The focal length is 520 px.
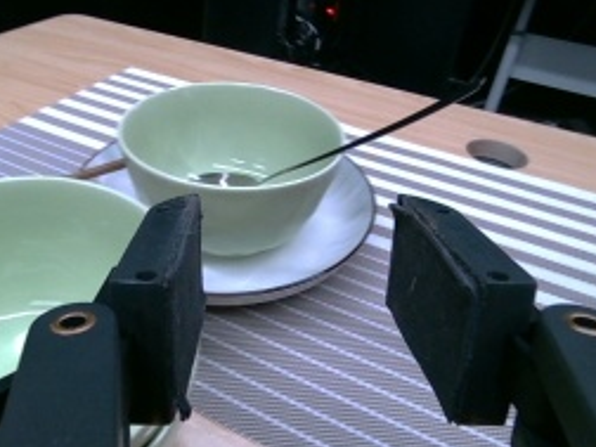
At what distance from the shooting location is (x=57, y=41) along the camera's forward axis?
0.561 meters

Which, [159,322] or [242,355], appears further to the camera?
[242,355]

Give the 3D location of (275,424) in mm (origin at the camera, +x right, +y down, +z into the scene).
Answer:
(-10, 86, 221)

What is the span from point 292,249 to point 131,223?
133 millimetres

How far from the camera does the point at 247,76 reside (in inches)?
20.74

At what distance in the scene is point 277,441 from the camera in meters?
0.214

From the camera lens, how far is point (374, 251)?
0.321m

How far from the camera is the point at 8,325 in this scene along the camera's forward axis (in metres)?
0.193

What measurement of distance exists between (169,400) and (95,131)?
1.234ft

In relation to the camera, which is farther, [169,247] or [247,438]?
[247,438]

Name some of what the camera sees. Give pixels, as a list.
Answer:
- spoon [381, 133]

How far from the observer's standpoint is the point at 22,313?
19.5 cm

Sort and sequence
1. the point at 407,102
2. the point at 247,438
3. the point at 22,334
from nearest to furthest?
the point at 22,334 < the point at 247,438 < the point at 407,102

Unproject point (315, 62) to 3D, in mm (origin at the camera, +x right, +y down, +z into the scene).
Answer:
(62, -603, 1934)

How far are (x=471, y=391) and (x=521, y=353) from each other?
10 millimetres

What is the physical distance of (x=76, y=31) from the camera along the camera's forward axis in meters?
0.590

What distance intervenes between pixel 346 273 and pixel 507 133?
0.260 meters

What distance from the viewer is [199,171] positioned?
12.85 inches
